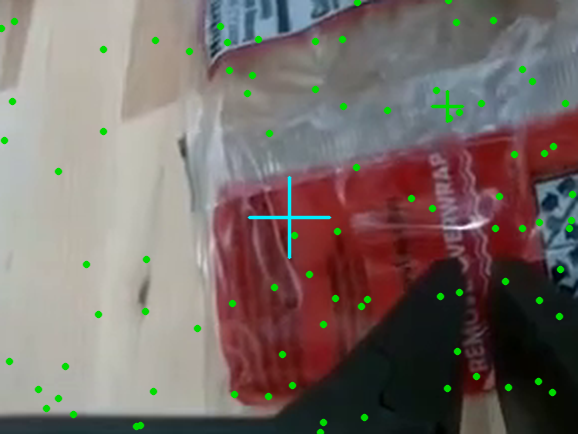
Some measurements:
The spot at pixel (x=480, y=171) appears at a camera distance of 0.099m.
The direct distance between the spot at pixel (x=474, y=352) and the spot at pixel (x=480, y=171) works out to 0.028m.
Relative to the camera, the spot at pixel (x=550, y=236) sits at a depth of 0.091m.
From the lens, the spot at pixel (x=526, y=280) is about 0.092m away.
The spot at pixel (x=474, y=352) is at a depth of 0.096m.
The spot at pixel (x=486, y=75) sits 0.103m from the camera.
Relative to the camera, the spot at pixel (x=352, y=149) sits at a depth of 0.114m.
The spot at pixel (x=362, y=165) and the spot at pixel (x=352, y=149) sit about 0.004m from each other.
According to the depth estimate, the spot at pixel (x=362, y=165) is 0.112m from the camera.
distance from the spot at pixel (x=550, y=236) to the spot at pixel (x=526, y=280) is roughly 0.007m
